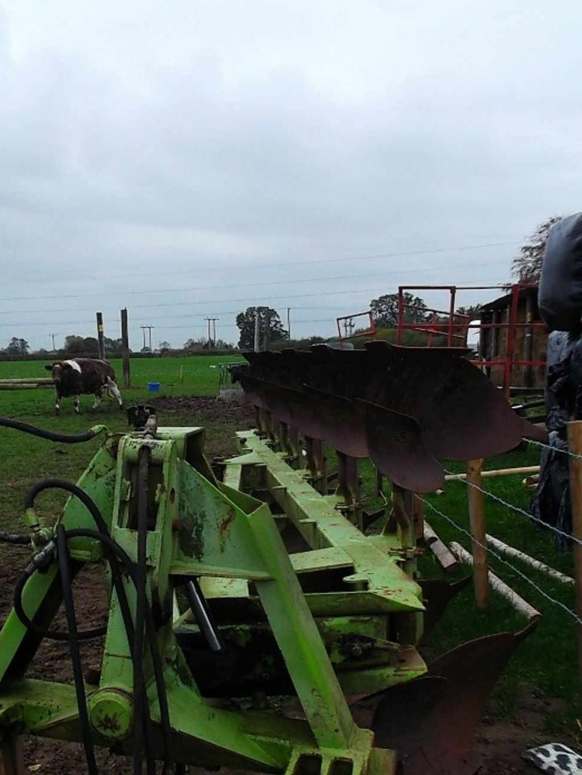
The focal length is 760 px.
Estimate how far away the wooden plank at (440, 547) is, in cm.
579.3
